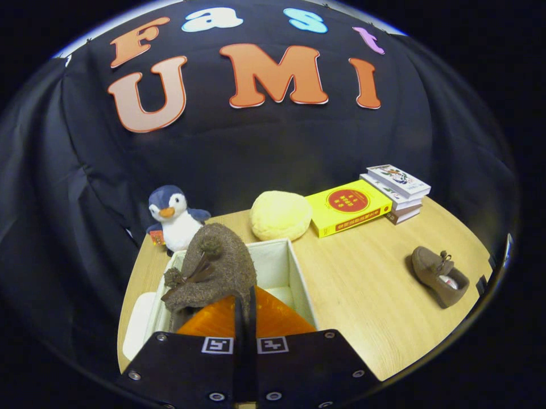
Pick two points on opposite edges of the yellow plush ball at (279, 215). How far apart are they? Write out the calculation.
Actual span ≈ 15.2 cm
Edge pixels: (250, 215), (311, 215)
Span in the image = 311 - 250 = 61 px
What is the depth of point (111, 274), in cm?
64.5
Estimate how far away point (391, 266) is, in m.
0.324
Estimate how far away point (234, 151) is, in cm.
61.2
